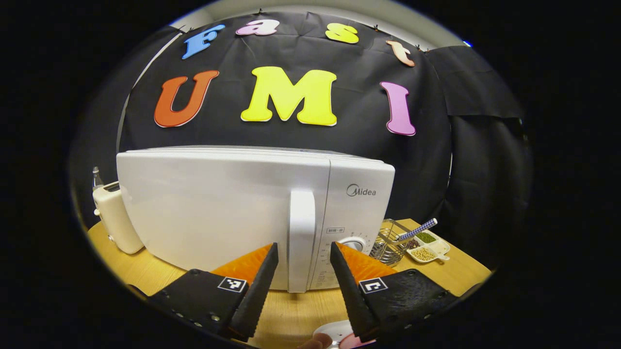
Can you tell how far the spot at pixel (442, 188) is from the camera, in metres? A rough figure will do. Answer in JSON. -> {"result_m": 0.64}
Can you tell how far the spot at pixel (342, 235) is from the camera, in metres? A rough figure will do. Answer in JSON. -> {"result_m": 0.15}
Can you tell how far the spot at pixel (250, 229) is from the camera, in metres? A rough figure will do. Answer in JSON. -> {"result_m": 0.14}
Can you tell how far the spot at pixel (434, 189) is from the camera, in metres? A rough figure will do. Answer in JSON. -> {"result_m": 0.63}
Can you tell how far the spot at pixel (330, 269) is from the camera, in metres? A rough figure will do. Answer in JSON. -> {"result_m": 0.16}
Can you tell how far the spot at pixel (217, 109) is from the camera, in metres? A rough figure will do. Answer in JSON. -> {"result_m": 0.44}
